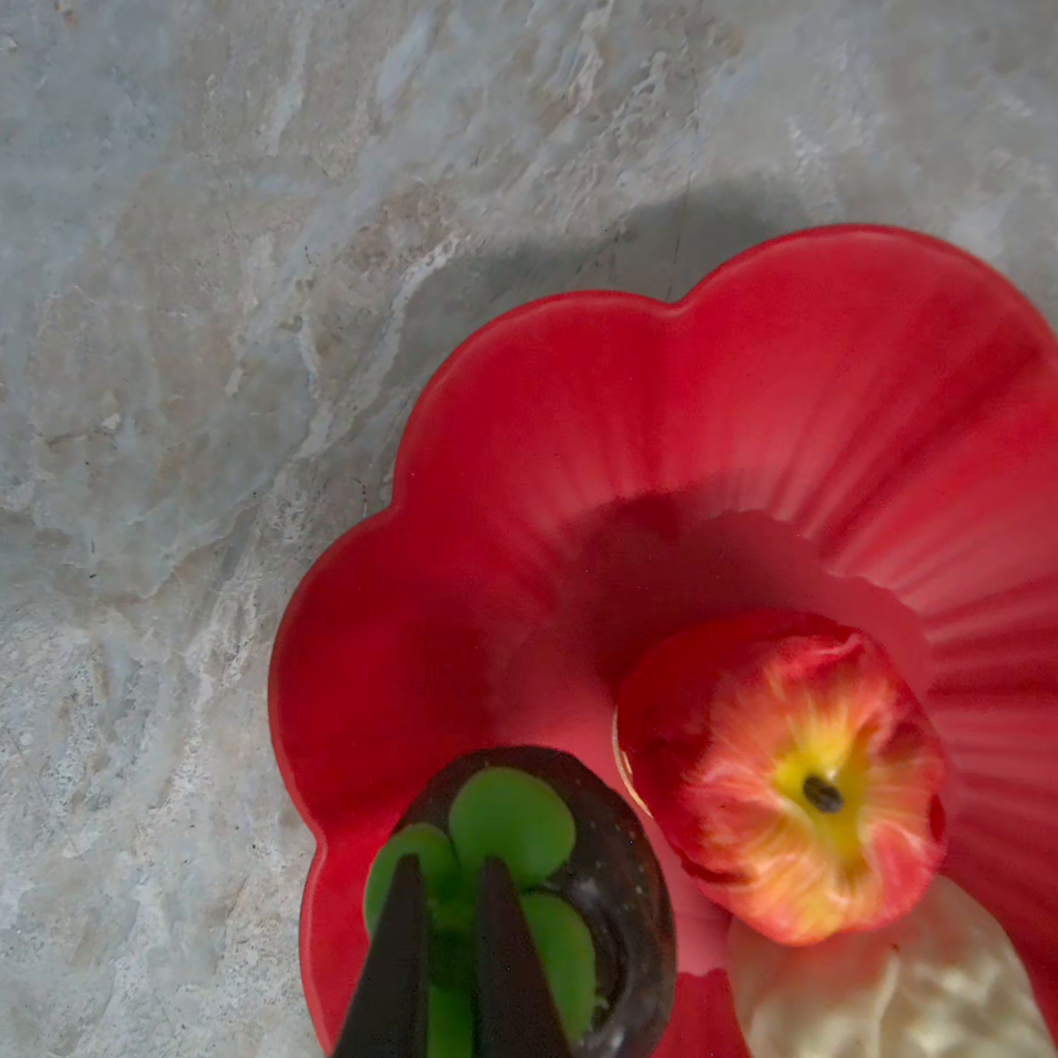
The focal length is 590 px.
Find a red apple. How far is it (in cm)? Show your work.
Pixel: (780, 747)
Opposite edges: (678, 852), (908, 689)
Size in pixels = sqrt((908 - 678)**2 + (852 - 689)**2) = 282 px
Real size ~ 5.9 cm
Depth = focal length * real size / size in pixels = 590 * 5.9 / 282 = 12.3 cm
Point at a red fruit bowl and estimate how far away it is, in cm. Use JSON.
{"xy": [833, 438], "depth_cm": 16.9}
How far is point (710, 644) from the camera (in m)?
0.144
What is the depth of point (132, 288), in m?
0.239
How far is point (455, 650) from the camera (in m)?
0.192
